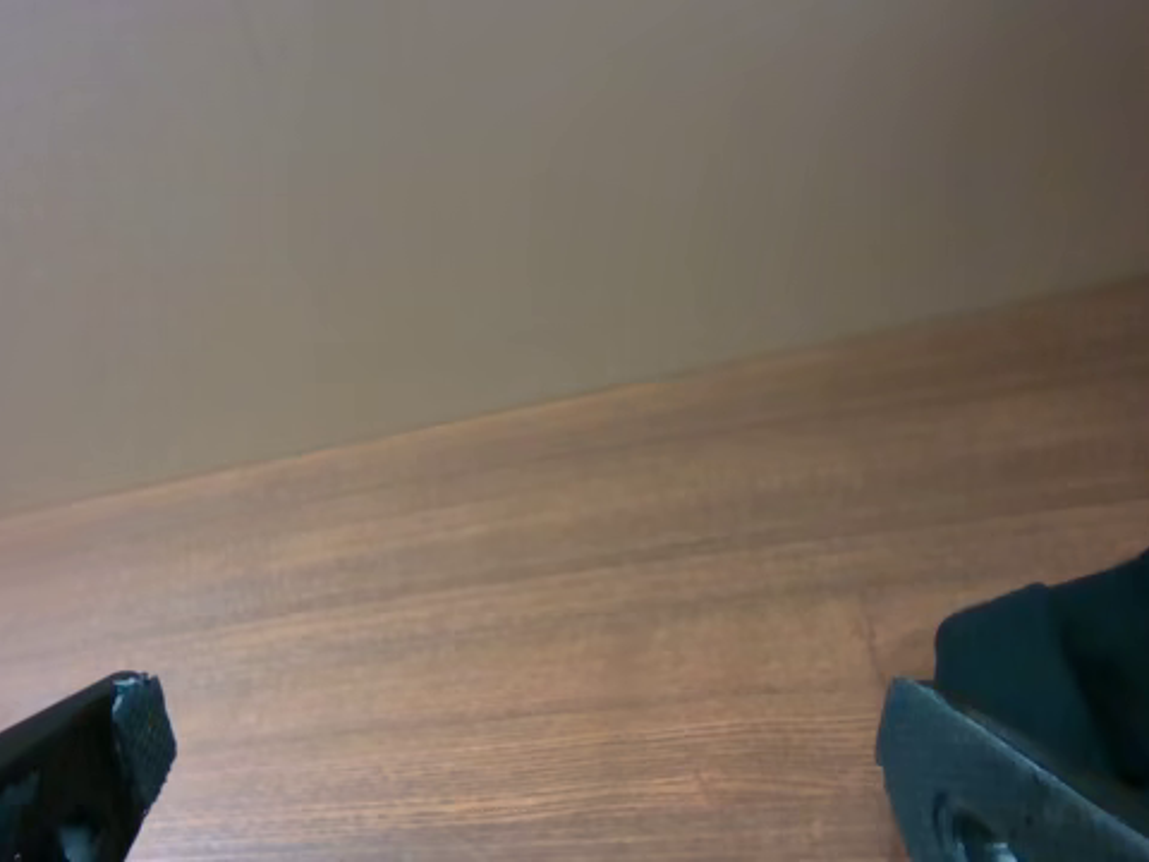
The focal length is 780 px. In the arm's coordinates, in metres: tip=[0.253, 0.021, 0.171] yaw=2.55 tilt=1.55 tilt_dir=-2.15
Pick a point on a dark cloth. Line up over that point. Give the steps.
Dark cloth: at (1131, 662)
Where the gripper would land: below the image
Gap right in the image ≈ 0.169 m
Gap up in the image ≈ 0.134 m
Image right, in the arm's axes = (cos(yaw), sin(yaw)) = (cos(2.55), sin(2.55)) = (-0.830, 0.558)
Image up, in the arm's axes = (-sin(yaw), cos(yaw)) = (-0.558, -0.830)
Move = gap right × image right + gap up × image up = 0.169 × (-0.830, 0.558) + 0.134 × (-0.558, -0.830) = (-0.215, -0.017) m
New position = tip + move = (0.253, 0.021) + (-0.215, -0.017) = (0.038, 0.004) m
Distance to move = √((-0.215)² + (-0.017)²) = 0.216 m
Lined up already (within 0.02 m)? 0.216 ≥ 0.02, so no
